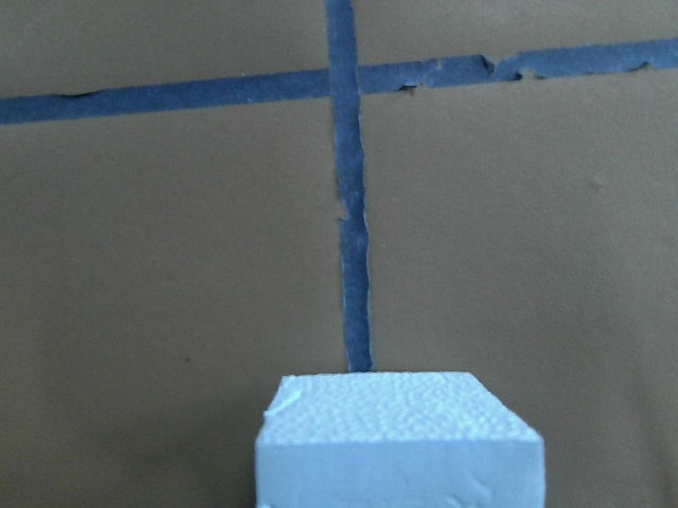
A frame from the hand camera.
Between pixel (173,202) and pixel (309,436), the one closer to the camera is pixel (309,436).
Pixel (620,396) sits 6.1 inches from the camera.
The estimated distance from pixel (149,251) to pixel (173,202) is 0.7 inches.
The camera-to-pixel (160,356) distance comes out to 6.6 inches.
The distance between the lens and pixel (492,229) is 6.4 inches.
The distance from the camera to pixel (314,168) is 6.6 inches.
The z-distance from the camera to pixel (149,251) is 6.7 inches.
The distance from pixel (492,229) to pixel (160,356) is 4.7 inches.
